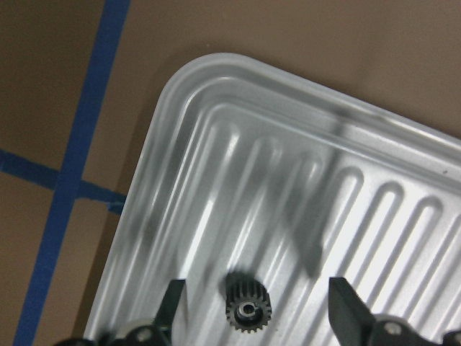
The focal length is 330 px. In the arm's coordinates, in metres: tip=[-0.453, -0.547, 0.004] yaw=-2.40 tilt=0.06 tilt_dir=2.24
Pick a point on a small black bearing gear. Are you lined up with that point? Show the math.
Small black bearing gear: at (248, 310)
Spot straight below the gripper: (257, 296)
Error right in the picture: about -0.005 m
Error up in the picture: about -0.005 m
Picture right, in the arm's axes = (cos(yaw), sin(yaw)) = (cos(-2.40), sin(-2.40)) = (-0.737, -0.675)
Picture up, in the arm's axes = (-sin(yaw), cos(yaw)) = (0.675, -0.737)
Move = error right * picture right + error up * picture up = -0.005 * (-0.737, -0.675) + (-0.005) * (0.675, -0.737) = (0.000, 0.007) m
New position = tip + move = (-0.453, -0.547) + (0.000, 0.007) = (-0.453, -0.540) m
Length of the move = sqrt(0.000^2 + 0.007^2) = 0.007 m
Lined up (within 0.02 m)? 0.007 < 0.02, so yes
